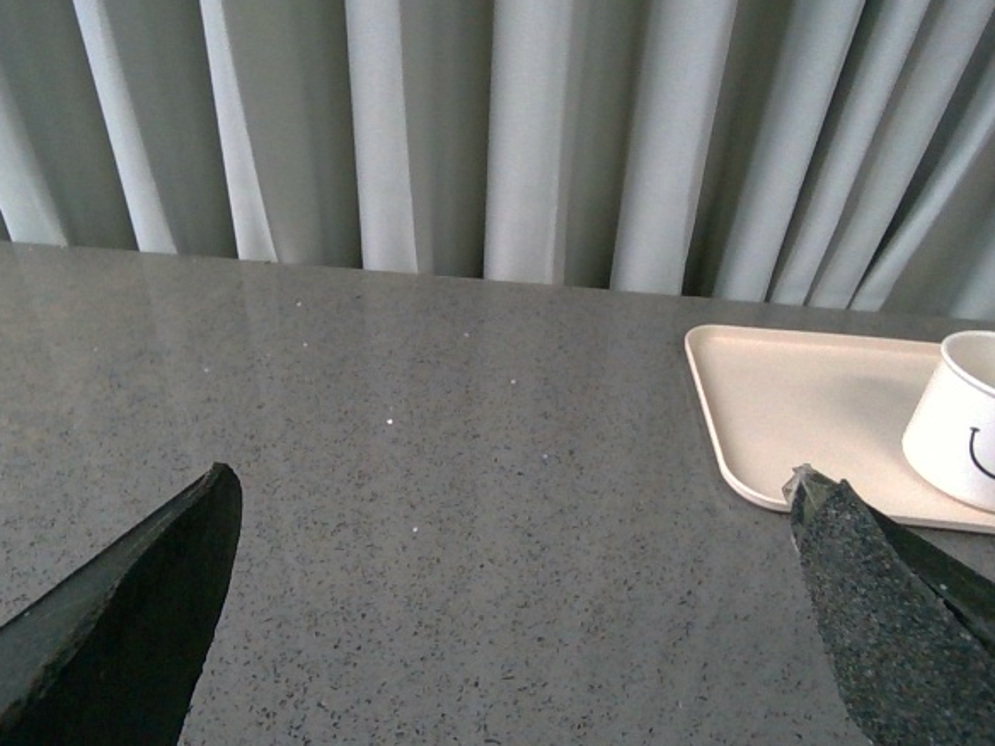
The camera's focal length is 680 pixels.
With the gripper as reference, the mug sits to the right.
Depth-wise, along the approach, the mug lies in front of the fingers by 10 in.
